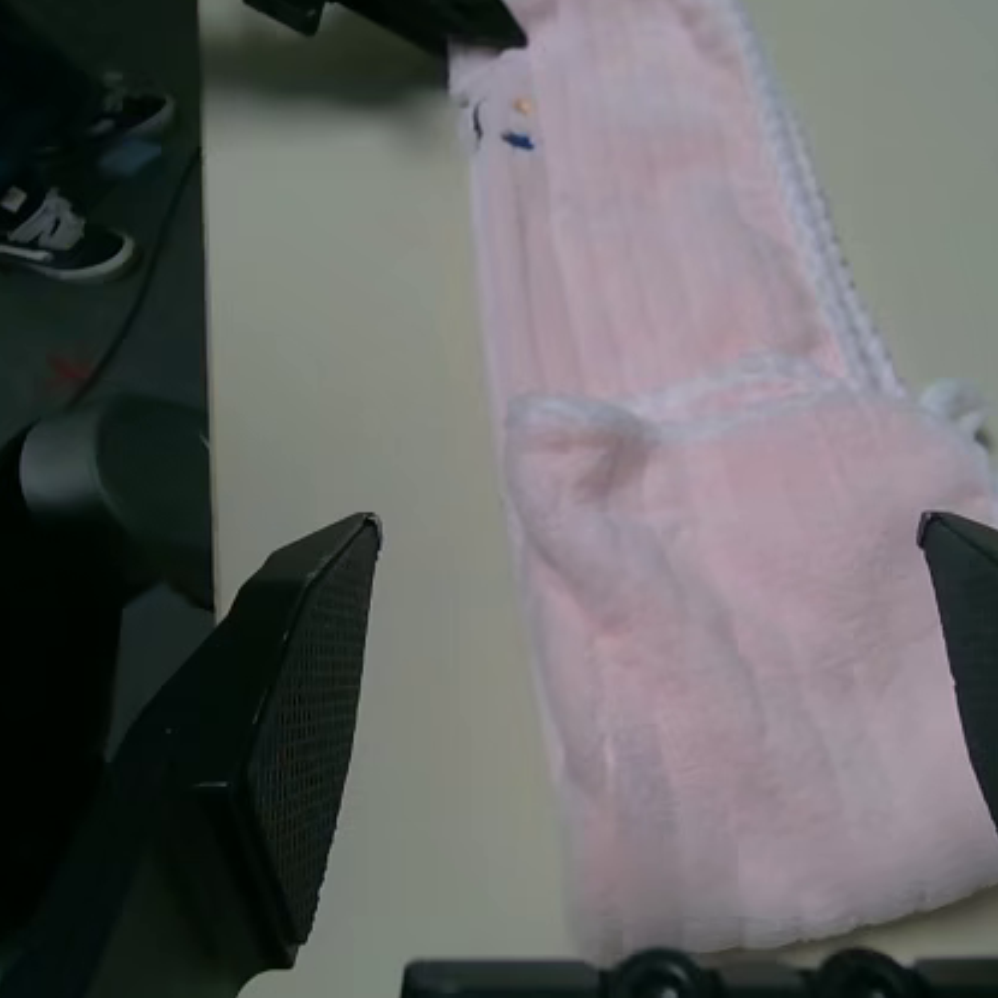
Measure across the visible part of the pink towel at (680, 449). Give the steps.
Actual size ≈ 13.0 cm
Edge pixels: (507, 478), (946, 407)
Size in pixels = √((946 − 507)² + (478 − 407)²) = 445 px
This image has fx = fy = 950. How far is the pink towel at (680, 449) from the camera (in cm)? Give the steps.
Depth = focal length × actual size ÷ size in pixels = 950 × 13.0 ÷ 445 = 27.8 cm
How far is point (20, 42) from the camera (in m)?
1.168
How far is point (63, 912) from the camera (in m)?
0.071
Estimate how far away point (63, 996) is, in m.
0.065
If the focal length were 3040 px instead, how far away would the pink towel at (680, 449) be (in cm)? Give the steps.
Depth = focal length × actual size ÷ size in pixels = 3040 × 13.0 ÷ 445 = 88.8 cm
